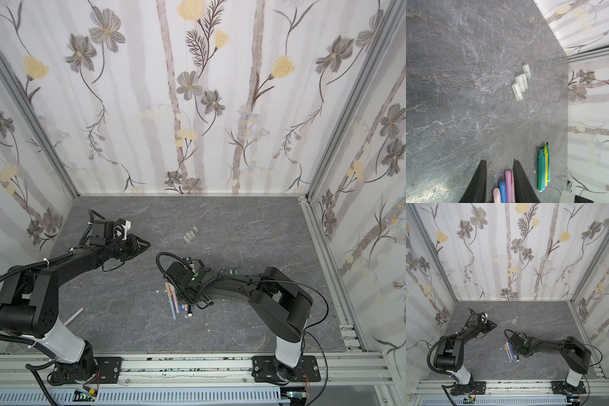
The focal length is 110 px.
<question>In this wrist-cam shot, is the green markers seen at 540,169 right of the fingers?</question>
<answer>yes</answer>
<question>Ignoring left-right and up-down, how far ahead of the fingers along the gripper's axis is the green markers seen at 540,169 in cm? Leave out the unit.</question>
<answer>15.6</answer>
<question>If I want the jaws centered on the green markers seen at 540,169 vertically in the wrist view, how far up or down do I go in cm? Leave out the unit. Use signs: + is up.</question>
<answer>-24.1</answer>
